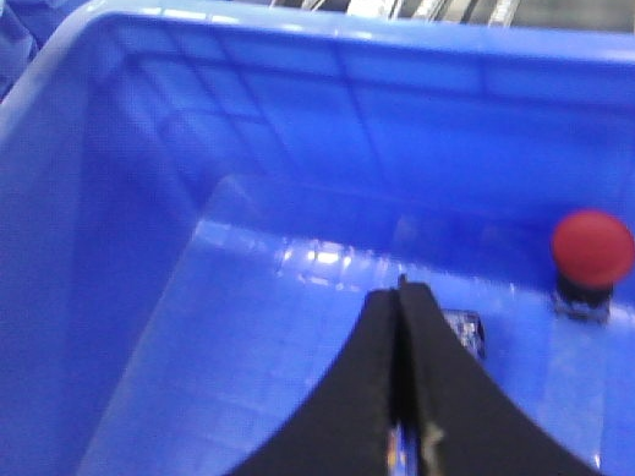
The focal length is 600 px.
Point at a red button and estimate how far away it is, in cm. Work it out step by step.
Location: (594, 246)
Edge pixels: (565, 276), (619, 222)
Apparent span = √((619 - 565)² + (276 - 222)²) = 76 px
Actual span ≈ 3.8 cm
Depth = focal length · actual span / apparent span = 600 · 3.8 / 76 = 30.0 cm
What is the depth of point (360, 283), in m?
0.377
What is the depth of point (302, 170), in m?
0.399
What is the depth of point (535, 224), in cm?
37.4
